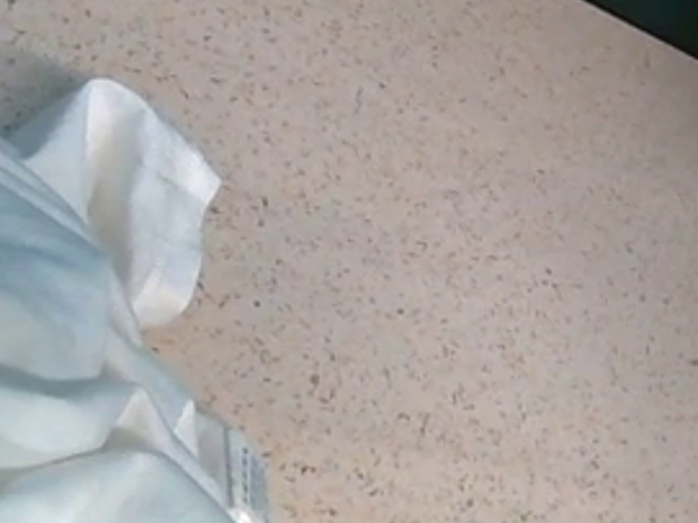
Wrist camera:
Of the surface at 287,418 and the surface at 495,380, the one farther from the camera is the surface at 495,380.
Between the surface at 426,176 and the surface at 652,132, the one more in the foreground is the surface at 426,176.
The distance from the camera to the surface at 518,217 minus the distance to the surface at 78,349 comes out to twenty-six centimetres.
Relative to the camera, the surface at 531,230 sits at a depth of fifty-four centimetres.
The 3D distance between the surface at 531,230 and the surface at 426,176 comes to seven centimetres.
